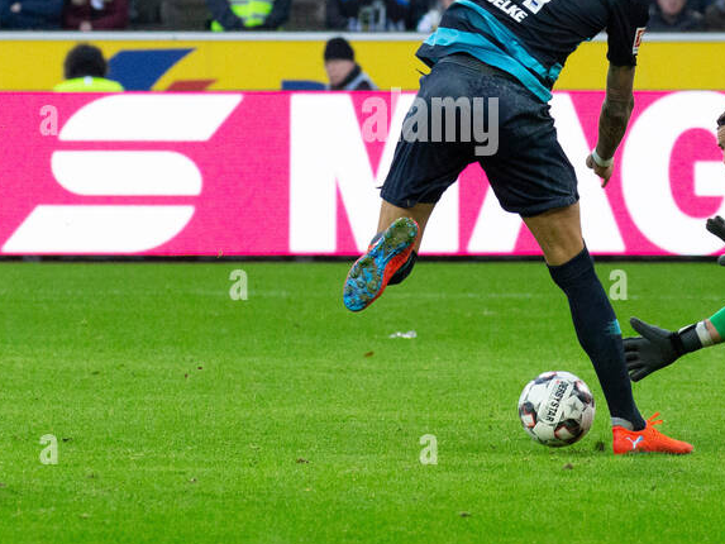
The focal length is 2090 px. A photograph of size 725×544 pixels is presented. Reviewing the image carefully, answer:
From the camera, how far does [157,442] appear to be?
8.62 meters

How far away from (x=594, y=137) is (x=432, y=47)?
731 centimetres

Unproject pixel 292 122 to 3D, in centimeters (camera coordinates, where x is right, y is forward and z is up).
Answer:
(-51, 1537, 110)

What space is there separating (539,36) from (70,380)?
3.37 meters

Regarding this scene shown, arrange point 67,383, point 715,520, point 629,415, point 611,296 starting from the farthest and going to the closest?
point 611,296, point 67,383, point 629,415, point 715,520

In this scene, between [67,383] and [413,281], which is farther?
[413,281]

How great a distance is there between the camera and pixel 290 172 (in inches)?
606

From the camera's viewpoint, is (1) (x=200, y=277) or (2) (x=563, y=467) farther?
(1) (x=200, y=277)

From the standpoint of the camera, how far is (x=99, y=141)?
15.3 metres

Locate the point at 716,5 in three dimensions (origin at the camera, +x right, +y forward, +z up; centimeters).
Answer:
(319, 1863, 240)

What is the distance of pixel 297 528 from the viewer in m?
6.83

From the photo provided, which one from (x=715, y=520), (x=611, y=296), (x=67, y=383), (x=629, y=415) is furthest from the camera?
(x=611, y=296)

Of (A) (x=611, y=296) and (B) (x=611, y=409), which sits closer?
(B) (x=611, y=409)

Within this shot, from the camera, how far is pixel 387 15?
1923 centimetres

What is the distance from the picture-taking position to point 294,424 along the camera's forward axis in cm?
911

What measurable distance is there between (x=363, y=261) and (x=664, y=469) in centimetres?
139

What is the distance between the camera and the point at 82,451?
27.5ft

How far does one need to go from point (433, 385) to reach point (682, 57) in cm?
822

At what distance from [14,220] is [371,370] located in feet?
17.5

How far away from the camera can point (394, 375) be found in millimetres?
10651

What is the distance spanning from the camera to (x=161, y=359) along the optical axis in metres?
11.2

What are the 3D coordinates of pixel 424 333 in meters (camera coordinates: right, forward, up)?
(0.37, 12.32, -0.36)

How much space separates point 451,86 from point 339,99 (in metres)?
7.39
